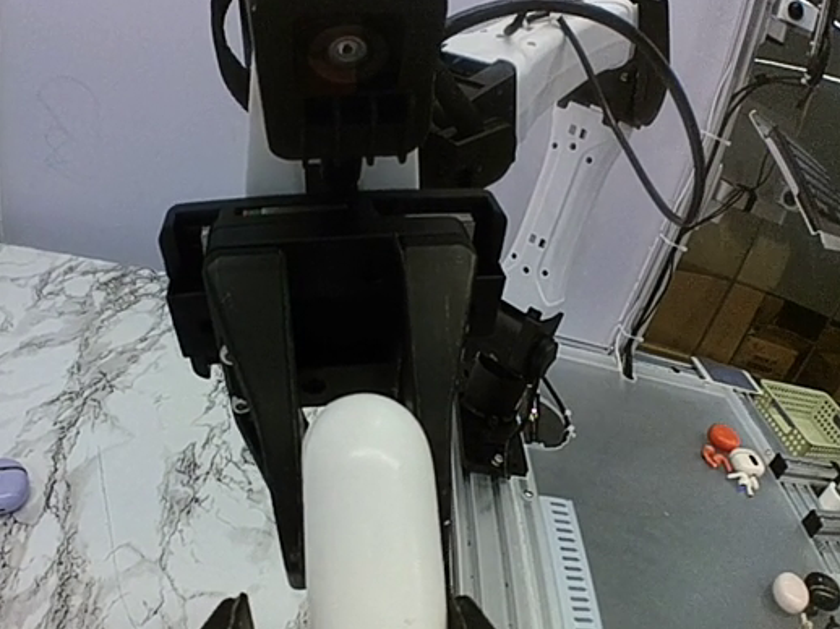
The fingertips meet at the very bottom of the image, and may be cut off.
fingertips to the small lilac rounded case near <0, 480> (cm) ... 38
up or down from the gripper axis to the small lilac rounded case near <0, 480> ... down
